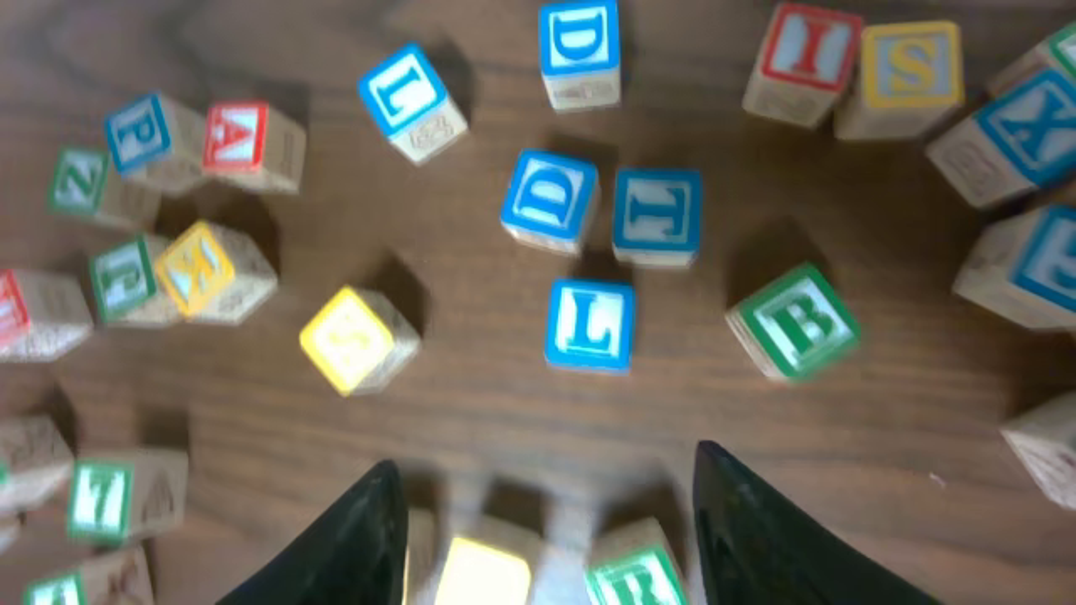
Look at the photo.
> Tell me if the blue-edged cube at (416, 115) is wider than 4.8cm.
Nope.
